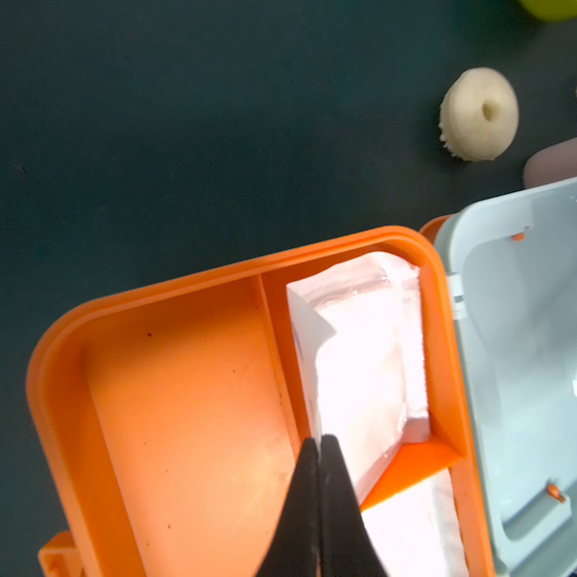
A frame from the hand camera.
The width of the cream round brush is 67 mm.
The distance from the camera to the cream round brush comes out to 260 mm.
